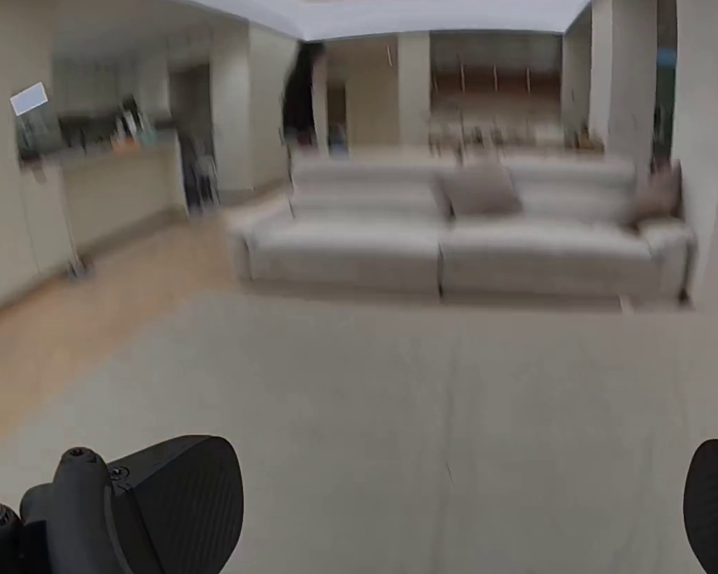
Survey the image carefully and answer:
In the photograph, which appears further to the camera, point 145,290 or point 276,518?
point 145,290

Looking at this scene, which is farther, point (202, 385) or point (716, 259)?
point (716, 259)

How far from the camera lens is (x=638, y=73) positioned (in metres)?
2.59

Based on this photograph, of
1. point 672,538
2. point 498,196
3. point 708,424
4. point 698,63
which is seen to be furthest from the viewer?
point 498,196

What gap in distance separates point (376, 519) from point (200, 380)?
1.666ft

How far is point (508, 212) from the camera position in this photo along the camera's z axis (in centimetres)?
222.3

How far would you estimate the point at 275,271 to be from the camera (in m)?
2.32

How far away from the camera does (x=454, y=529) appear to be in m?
0.46

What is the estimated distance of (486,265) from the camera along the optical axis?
193.3 cm

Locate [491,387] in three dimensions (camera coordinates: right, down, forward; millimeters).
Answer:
(246, 199, 720)

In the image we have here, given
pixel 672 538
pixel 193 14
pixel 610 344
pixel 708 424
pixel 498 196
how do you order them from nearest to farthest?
pixel 672 538 < pixel 708 424 < pixel 610 344 < pixel 498 196 < pixel 193 14

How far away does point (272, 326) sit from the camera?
1038 mm

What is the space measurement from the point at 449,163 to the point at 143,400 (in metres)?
2.05

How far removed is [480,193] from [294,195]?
125.3cm

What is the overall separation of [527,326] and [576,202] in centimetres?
159.4

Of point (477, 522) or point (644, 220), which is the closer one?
point (477, 522)

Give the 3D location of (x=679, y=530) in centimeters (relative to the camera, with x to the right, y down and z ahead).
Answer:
(40.3, 35.8, 35.2)

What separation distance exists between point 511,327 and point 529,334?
5.1 cm

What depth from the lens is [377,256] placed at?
207.9cm

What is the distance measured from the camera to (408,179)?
2402mm

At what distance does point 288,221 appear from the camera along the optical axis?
2488 mm

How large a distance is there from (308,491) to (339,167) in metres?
2.27

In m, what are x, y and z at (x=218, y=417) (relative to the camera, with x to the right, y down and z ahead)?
(-0.275, 0.247, 0.719)
